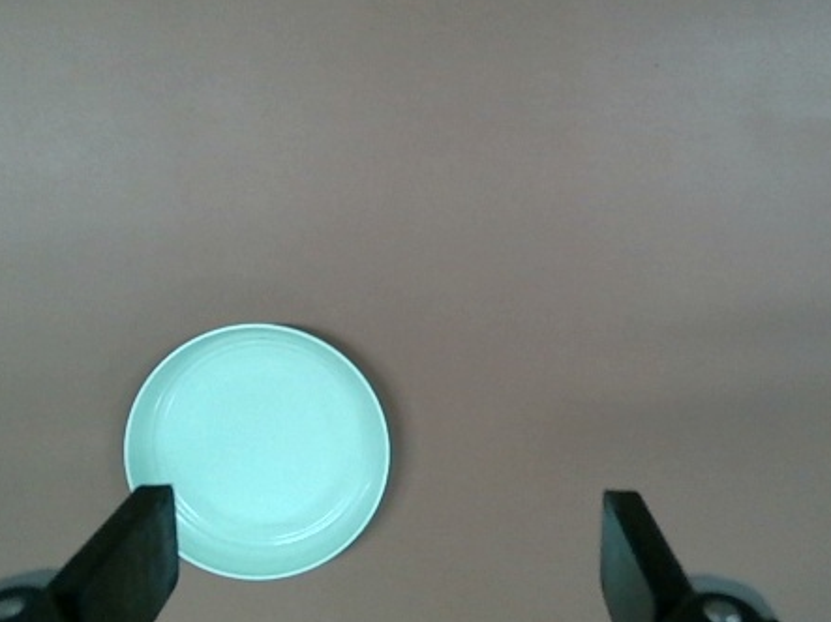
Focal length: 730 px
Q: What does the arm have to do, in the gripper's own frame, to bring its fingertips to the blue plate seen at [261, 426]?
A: left 5.0 in, then down 5.1 in, then forward 15.4 in
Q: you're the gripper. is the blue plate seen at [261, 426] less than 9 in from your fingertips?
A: no
